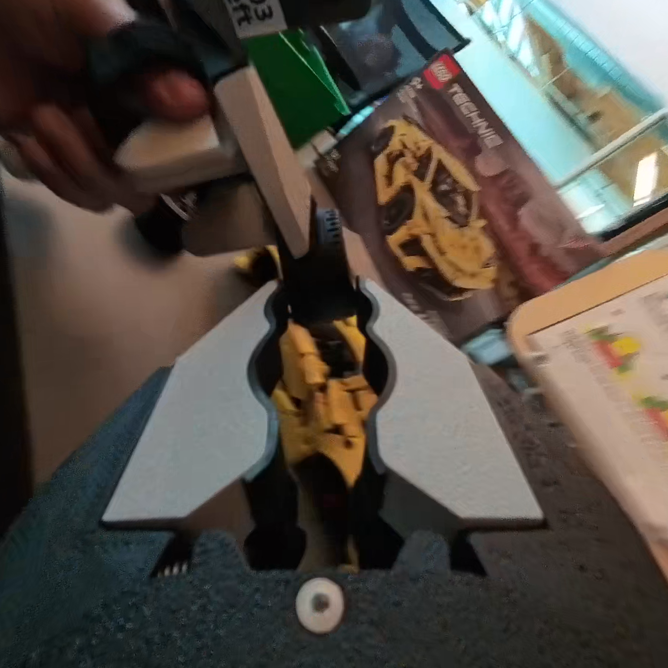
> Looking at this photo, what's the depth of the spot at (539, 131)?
4.167 m
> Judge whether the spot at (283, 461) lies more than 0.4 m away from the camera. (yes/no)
no
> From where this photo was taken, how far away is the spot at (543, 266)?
0.537 m
